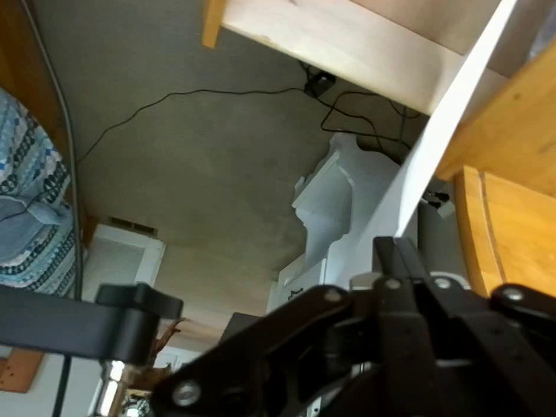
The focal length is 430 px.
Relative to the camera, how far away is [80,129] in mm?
1891

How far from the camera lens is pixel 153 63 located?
1485 mm

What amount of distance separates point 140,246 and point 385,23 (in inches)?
107.04

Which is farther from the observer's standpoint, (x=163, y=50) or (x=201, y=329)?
(x=201, y=329)

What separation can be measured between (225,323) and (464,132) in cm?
465.9

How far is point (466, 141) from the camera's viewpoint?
1.245 ft

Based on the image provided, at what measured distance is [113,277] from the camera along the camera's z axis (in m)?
2.784

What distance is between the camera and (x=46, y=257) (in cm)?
187.5

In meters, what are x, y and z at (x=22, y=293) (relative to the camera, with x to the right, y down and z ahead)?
(-0.123, 0.041, 0.221)

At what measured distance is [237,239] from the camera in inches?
105.67

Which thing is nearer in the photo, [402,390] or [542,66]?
[402,390]

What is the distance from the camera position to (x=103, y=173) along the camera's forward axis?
221.8 cm

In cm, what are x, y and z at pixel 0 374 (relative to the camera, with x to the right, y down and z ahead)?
(-138.0, 83.4, 229.6)

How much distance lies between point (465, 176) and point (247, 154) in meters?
1.496

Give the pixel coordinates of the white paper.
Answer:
(430, 142)

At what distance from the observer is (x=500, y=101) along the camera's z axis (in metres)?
0.335

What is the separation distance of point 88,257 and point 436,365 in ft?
9.741

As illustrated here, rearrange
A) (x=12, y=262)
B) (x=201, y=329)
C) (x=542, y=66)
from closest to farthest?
(x=542, y=66) < (x=12, y=262) < (x=201, y=329)
